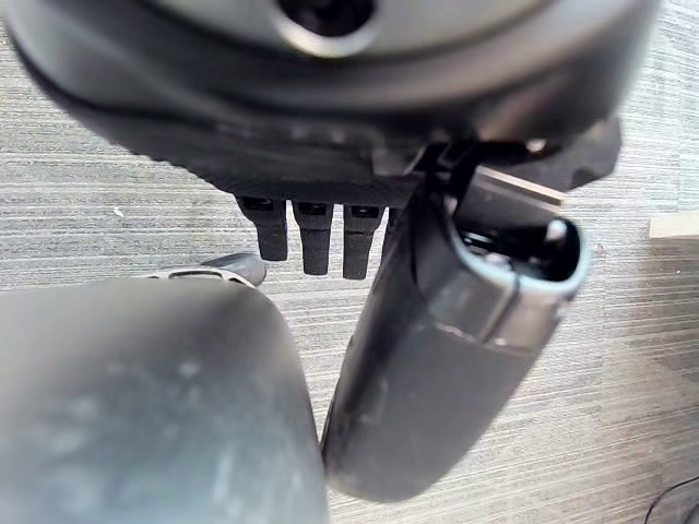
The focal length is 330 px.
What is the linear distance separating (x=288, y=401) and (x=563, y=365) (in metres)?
0.901

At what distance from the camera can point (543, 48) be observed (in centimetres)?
3.9

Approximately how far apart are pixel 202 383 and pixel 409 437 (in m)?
0.043

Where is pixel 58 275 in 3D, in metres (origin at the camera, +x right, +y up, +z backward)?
(-0.527, -0.002, -0.573)

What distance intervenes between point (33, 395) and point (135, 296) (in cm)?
2.4

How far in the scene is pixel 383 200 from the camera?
0.089 meters

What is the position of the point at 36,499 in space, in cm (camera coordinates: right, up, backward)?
(-4.6, -3.1, -4.5)

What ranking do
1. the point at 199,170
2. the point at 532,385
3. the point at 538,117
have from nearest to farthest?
the point at 538,117, the point at 199,170, the point at 532,385

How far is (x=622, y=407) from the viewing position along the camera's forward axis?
33.96 inches

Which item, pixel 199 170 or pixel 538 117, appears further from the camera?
pixel 199 170

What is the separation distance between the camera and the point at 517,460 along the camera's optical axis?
2.586 ft

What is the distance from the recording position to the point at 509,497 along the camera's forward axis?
787 millimetres

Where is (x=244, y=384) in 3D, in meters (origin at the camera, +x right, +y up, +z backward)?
(-0.026, -0.023, -0.071)

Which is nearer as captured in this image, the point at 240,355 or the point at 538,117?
the point at 538,117

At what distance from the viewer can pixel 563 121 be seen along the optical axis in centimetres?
4.7

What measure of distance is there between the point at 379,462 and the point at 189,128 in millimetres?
76

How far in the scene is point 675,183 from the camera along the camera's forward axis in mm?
876

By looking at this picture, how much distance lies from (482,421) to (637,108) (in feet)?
3.607

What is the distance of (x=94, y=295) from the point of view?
65 millimetres

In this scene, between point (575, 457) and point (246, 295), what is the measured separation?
3.347 feet

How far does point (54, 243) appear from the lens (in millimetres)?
570

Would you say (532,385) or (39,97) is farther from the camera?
(532,385)

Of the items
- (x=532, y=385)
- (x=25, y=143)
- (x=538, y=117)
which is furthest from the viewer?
(x=532, y=385)
